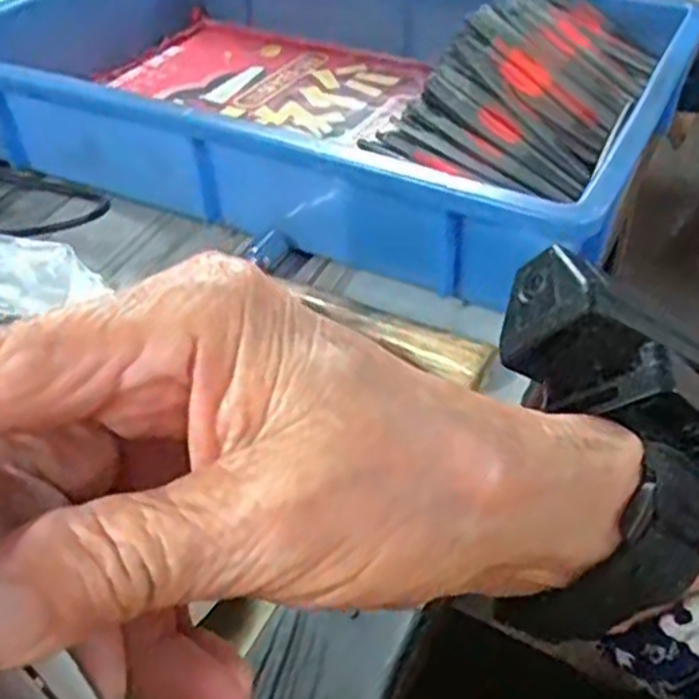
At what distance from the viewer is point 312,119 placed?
0.580 meters

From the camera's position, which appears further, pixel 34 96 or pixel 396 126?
pixel 34 96

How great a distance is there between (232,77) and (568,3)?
0.841 feet

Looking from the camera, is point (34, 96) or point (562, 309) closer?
point (562, 309)

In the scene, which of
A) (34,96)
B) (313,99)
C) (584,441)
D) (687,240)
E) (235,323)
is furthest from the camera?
(687,240)

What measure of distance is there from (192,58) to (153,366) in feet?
1.927

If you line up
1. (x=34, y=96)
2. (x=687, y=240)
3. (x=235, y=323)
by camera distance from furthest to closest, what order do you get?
1. (x=687, y=240)
2. (x=34, y=96)
3. (x=235, y=323)

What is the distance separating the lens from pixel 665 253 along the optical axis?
4.856 feet

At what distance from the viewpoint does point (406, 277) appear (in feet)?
1.443

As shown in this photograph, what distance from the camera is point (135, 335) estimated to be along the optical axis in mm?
143

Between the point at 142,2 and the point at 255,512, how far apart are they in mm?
600

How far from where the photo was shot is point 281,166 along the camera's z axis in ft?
1.393

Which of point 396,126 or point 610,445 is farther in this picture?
point 396,126

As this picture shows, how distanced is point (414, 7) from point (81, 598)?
22.39 inches

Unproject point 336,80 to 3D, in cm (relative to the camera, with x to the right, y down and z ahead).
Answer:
(-1.0, -20.6, 63.0)

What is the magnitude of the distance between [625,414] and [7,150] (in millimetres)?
449

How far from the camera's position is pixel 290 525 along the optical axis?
0.140 m

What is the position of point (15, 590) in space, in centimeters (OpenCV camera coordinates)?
(-5.2, 3.7, 13.2)

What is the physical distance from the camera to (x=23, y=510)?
0.153m

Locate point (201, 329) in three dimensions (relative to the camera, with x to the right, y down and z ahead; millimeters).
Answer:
(-26, -3, 145)

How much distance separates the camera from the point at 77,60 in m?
0.602

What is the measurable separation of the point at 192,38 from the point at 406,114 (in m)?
0.336

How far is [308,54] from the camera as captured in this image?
0.663 m
